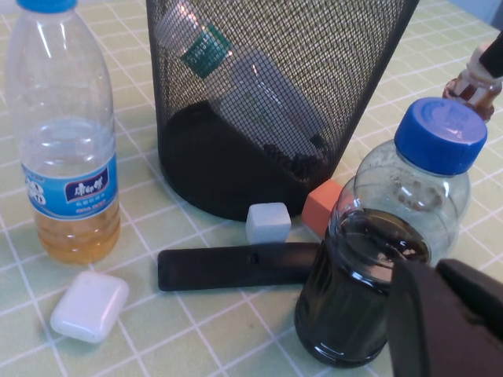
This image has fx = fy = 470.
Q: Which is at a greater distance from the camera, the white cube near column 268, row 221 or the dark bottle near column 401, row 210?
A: white cube
